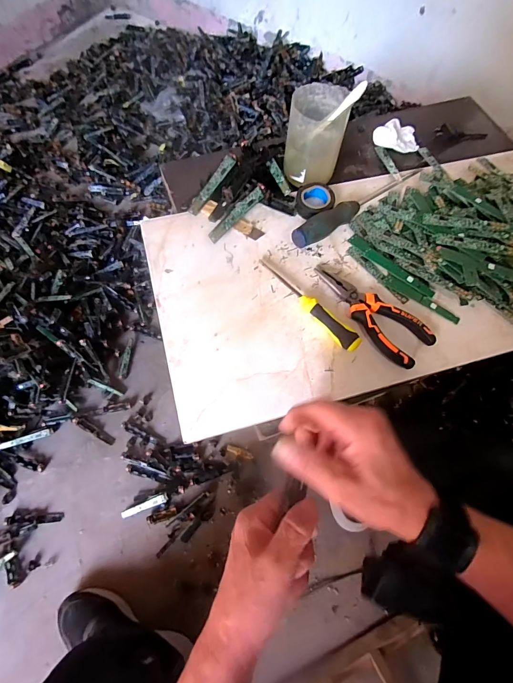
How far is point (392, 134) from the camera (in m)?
0.531
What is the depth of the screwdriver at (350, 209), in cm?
46.4
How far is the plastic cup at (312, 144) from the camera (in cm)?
46.2
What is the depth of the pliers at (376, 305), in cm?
40.8
